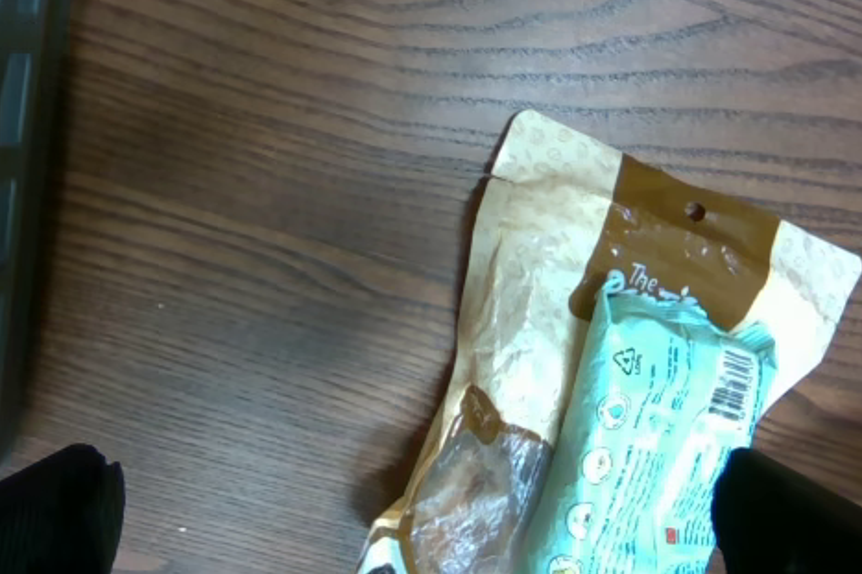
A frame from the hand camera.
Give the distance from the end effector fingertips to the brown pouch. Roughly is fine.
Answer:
14 centimetres
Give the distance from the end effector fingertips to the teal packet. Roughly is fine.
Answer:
15 centimetres
